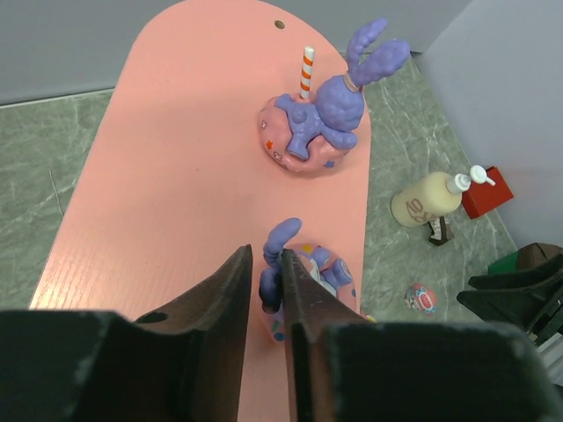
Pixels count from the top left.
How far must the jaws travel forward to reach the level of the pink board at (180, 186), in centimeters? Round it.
6 centimeters
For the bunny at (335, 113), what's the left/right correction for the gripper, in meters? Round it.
0.04 meters right
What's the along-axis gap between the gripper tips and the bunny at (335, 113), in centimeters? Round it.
9 centimeters
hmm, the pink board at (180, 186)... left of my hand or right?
left
